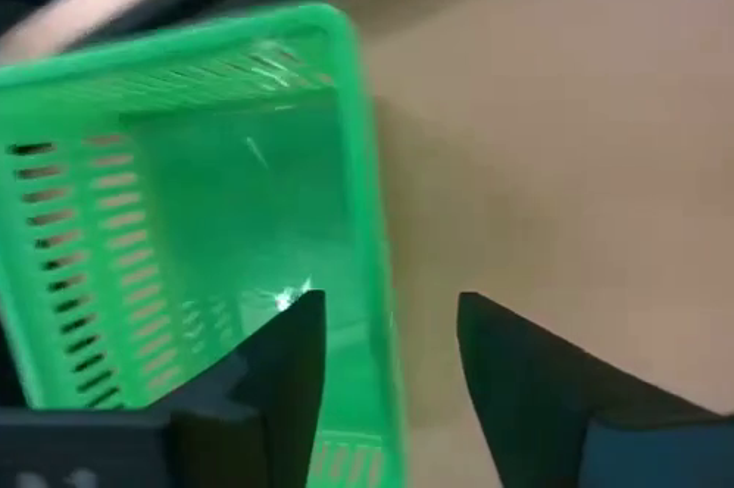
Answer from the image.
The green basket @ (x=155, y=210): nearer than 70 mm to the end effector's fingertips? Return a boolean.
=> False
